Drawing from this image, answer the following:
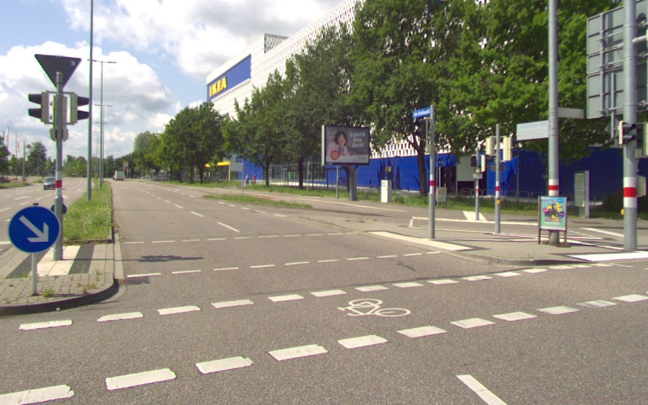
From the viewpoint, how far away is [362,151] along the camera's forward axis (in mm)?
35433

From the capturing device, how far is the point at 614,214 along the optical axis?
31043 mm

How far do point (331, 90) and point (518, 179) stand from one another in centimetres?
1950

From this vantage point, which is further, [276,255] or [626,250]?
[626,250]

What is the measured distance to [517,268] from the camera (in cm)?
965

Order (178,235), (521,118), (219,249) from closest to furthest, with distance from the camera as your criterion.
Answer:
(219,249), (178,235), (521,118)

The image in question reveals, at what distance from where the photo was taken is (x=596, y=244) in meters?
16.2

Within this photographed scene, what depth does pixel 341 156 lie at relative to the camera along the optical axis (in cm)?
3475

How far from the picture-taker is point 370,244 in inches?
553

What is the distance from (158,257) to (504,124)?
21558mm

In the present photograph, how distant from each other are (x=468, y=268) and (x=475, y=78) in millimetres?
22332

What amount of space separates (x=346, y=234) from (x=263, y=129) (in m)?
41.5

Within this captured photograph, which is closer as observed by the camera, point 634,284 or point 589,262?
point 634,284

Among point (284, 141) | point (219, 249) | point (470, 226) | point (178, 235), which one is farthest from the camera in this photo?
point (284, 141)

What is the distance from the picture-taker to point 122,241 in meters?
14.0

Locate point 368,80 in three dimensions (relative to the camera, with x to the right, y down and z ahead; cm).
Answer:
(333, -887, 3579)

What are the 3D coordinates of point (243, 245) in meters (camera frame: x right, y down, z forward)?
(-2.24, 1.17, 13.31)

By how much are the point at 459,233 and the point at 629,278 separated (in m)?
10.7

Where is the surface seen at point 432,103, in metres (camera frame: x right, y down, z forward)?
(7.38, -6.61, 33.02)

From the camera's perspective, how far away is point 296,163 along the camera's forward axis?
5659 centimetres

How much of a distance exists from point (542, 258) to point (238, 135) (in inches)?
2025

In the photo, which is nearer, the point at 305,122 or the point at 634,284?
the point at 634,284

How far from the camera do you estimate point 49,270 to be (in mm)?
9490
